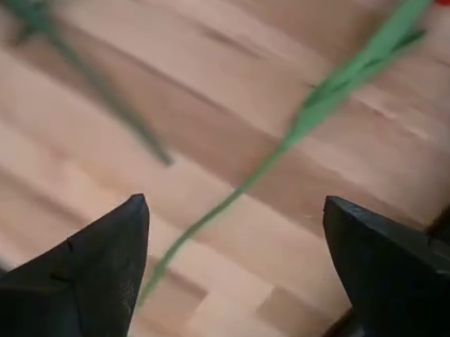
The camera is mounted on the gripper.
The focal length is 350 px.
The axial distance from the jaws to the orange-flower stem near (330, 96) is 97mm.
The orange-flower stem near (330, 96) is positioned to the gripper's right.
